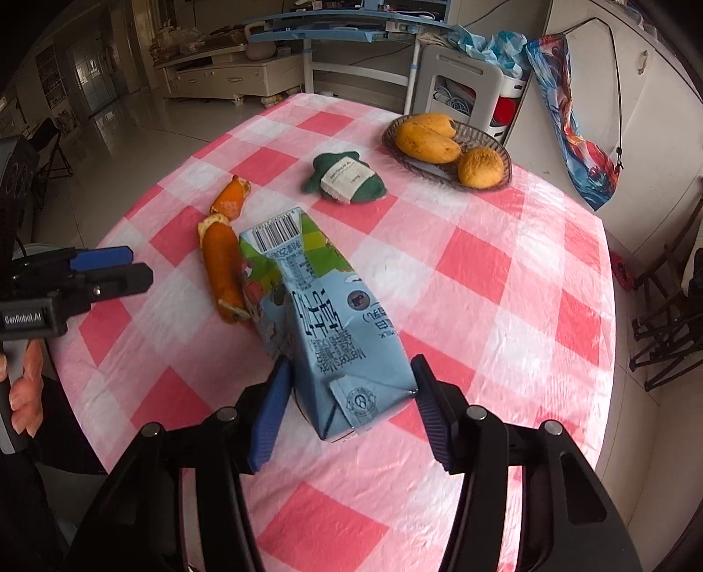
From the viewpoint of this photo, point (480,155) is 22.0 cm away.
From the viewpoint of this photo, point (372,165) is 24.5 cm away.
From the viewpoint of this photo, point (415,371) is 10.4 cm away.
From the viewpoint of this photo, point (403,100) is 109.6 cm away.
